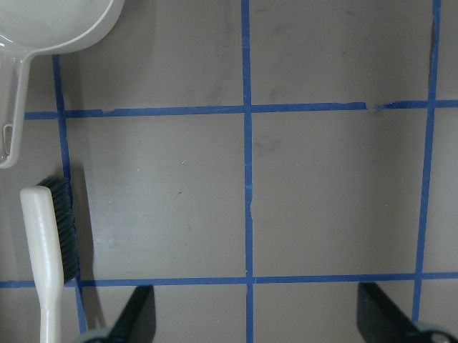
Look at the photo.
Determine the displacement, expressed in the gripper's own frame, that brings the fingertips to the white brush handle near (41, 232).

Left by 240 millimetres, down by 39 millimetres, forward by 232 millimetres.

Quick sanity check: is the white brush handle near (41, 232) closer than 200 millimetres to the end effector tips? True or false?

False.

